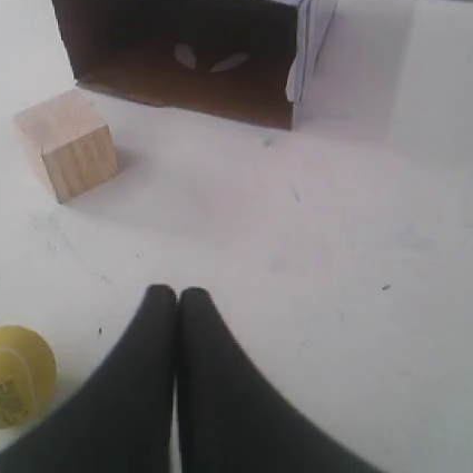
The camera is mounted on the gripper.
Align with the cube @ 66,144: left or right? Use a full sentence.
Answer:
Aligning the TCP with the cube @ 66,144 requires a shift to the left.
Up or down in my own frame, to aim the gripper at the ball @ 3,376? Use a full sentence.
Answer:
In the end effector's frame, pointing straight at the ball @ 3,376 requires the gripper to move down.
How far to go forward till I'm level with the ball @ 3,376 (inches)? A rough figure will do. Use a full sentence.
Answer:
For the fingertips to be even with the ball @ 3,376, the arm must advance 6 in.
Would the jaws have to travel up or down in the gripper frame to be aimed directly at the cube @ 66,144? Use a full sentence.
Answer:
For pointing at the cube @ 66,144, the required vertical shift in gripper coordinates is down.
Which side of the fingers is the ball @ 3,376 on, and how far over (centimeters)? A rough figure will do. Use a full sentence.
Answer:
Measured sideways from the fingers, the position of the ball @ 3,376 is 9 cm to the left.
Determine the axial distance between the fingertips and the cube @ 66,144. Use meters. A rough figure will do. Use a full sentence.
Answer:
The along-axis distance from the fingertips to the cube @ 66,144 works out to 0.31 m.
